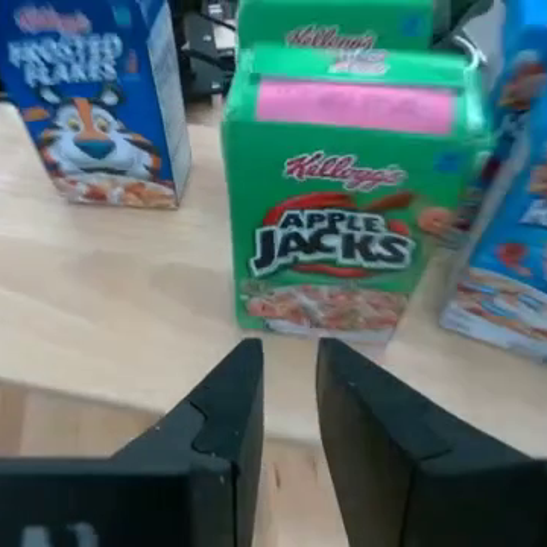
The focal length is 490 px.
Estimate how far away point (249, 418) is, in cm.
6.9
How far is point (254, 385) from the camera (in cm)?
7.9
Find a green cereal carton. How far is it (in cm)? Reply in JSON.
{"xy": [354, 128], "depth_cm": 13.7}
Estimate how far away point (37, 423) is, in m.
0.368
